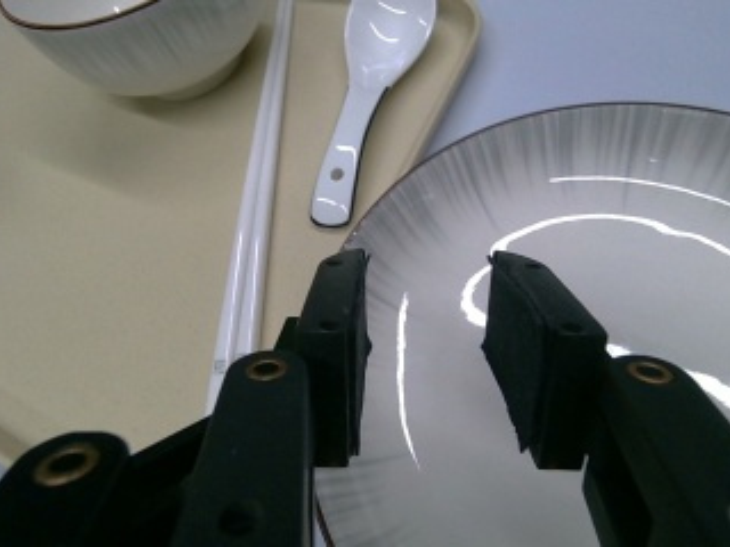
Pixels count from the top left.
Find the distance between the glossy plate at <699, 206> and the camera. (Unit: centimetres) Return JSON.
Answer:
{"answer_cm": 19.3}
Find the distance between the point at <715, 226> and the camera. (Unit: centimetres) Return JSON.
Answer:
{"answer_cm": 19.1}
Find the distance between the chopsticks at <256, 215> and the camera. (Unit: centimetres) Return JSON.
Answer:
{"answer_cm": 24.0}
Find the distance between the point at <660, 172> and the camera. (Unit: centimetres) Return JSON.
Answer:
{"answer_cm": 19.8}
